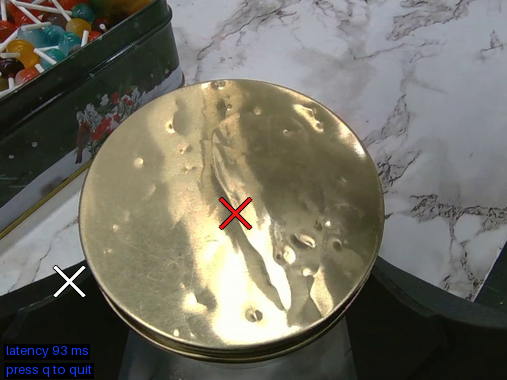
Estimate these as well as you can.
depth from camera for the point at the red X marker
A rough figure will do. 4 inches.
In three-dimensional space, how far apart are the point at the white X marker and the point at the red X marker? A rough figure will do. 2 inches.
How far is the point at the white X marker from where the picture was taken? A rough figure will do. 4 inches.
